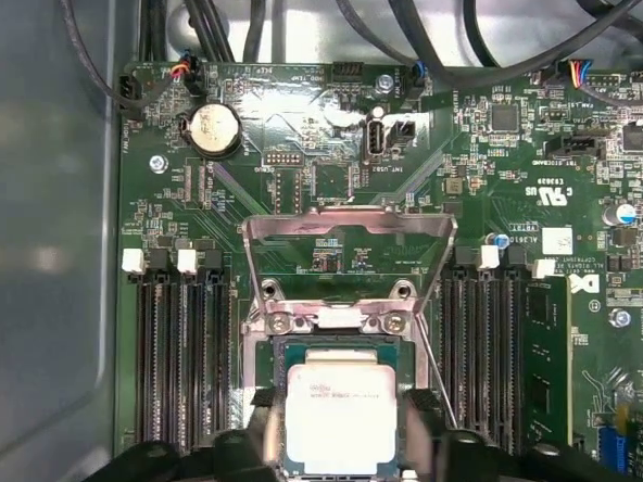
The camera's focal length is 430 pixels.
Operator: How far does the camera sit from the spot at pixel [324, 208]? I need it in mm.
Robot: about 180 millimetres
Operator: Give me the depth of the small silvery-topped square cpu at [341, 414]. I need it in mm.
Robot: about 170 millimetres
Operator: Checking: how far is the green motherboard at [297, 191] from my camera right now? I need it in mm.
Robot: about 181 millimetres
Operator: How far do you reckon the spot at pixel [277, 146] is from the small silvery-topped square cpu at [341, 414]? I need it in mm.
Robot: about 113 millimetres
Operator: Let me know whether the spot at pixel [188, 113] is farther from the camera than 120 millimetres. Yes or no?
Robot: yes
